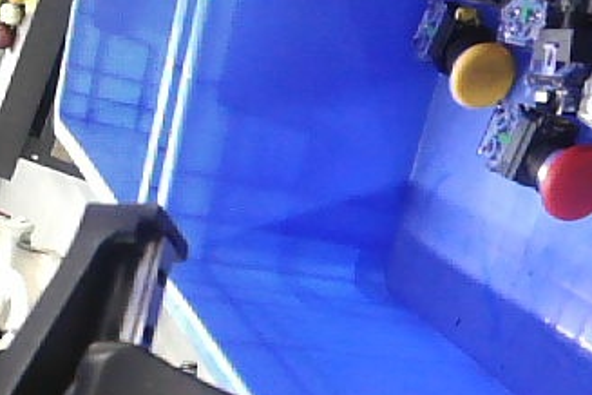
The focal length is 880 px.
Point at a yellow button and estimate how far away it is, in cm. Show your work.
Pixel: (484, 73)
Edges: (451, 75), (515, 75)
Apparent size = 515 - 451 = 64 px
Real size ≈ 3.3 cm
Depth = focal length × real size / apparent size = 880 × 3.3 / 64 = 45.4 cm
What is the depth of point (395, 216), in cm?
56.9
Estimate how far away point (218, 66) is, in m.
0.492
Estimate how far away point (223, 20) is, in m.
0.487
